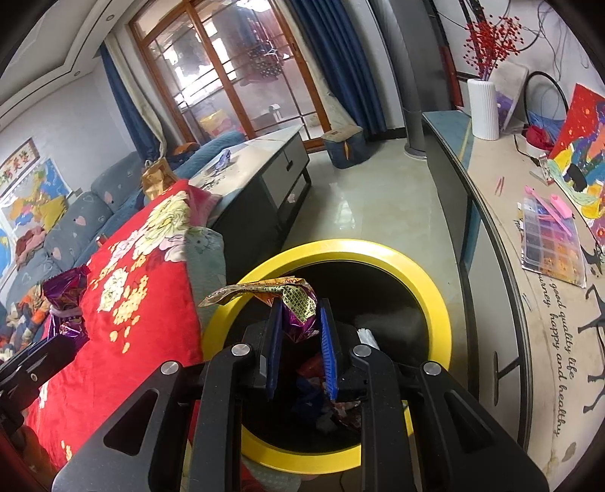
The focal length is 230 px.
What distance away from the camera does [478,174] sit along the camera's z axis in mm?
403

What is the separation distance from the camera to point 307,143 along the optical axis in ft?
6.71

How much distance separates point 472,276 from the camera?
477 mm

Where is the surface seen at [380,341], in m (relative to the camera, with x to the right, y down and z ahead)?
(0.133, 0.154, 0.351)

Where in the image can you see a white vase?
(482, 110)

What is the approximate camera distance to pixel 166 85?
74.30 inches

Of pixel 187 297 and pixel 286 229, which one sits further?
pixel 286 229

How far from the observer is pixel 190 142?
2.36 m

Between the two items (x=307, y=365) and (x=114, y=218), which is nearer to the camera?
(x=307, y=365)

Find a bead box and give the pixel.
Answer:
(552, 242)

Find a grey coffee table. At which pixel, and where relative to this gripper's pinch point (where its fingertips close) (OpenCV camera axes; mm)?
(272, 167), offset (-138, -435, 955)

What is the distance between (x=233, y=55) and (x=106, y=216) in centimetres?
226.0

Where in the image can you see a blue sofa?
(76, 220)

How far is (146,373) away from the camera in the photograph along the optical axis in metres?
0.16

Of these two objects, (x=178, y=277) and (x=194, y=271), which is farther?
(x=194, y=271)

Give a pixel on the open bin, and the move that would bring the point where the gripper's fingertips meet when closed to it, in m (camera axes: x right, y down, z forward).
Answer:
(435, 299), offset (0.126, 0.012, 0.060)

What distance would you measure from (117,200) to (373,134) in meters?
2.86

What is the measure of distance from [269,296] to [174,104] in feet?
9.79

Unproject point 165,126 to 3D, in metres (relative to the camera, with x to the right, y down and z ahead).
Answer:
(-1.585, -1.436, 2.110)

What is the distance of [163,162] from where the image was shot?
94.1 centimetres

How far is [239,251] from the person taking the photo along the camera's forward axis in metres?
0.84

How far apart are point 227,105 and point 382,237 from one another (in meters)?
2.14
